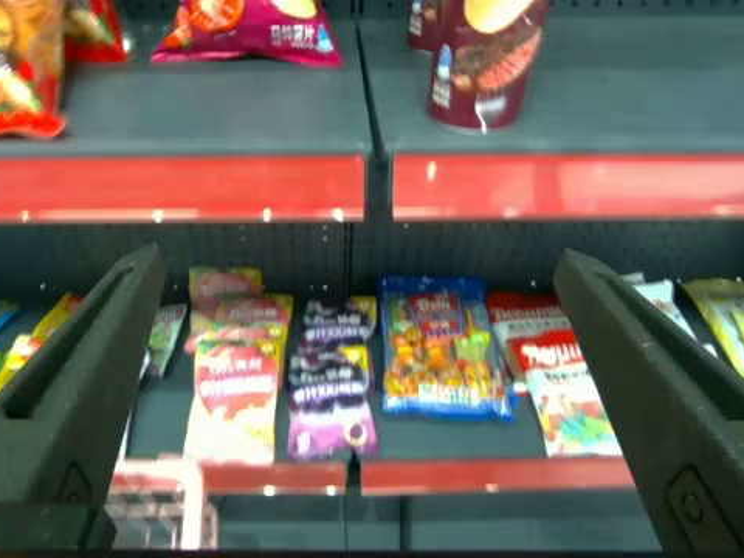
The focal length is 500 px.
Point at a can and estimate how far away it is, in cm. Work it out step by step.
Pixel: (492, 28)
Edges: (436, 55), (528, 68)
Size in pixels = √((528 - 436)² + (68 - 55)²) = 93 px
Physical size ≈ 5.8 cm
Depth = focal length · physical size / size in pixels = 500 · 5.8 / 93 = 31.2 cm
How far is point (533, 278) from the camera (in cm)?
80.4
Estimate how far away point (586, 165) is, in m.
0.315
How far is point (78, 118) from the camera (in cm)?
35.5
